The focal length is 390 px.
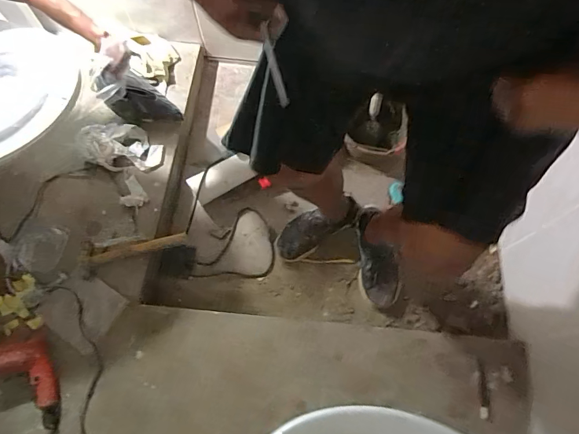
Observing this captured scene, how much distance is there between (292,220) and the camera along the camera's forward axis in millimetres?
1181

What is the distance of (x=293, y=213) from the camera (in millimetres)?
1193

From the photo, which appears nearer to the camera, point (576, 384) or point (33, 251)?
point (576, 384)

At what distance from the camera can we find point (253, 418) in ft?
3.092

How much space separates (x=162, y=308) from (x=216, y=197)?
0.372m

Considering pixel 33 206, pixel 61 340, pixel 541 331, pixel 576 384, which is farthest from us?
pixel 33 206

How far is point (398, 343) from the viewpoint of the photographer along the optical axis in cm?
103.1

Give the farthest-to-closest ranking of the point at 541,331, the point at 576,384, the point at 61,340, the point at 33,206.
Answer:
1. the point at 33,206
2. the point at 61,340
3. the point at 541,331
4. the point at 576,384

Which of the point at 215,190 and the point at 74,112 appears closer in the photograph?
the point at 74,112

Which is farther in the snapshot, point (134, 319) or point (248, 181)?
point (248, 181)

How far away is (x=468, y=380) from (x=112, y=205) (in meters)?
1.068

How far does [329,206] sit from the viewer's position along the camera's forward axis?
114.6cm

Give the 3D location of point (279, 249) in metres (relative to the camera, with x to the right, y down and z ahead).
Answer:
(-0.032, 0.097, 1.163)

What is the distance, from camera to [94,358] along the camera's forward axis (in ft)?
3.206

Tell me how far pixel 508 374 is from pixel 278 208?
746mm

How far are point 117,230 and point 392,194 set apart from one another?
0.837 meters

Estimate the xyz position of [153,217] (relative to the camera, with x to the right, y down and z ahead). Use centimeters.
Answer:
(-40.6, 0.3, 114.2)

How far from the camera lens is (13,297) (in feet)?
3.391

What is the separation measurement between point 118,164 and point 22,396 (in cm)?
67.1

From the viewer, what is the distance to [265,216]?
121.5 centimetres

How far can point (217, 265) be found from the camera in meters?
1.162

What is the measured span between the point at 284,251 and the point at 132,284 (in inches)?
17.24

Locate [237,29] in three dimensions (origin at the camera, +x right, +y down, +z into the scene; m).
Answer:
(-0.063, -0.223, 0.460)
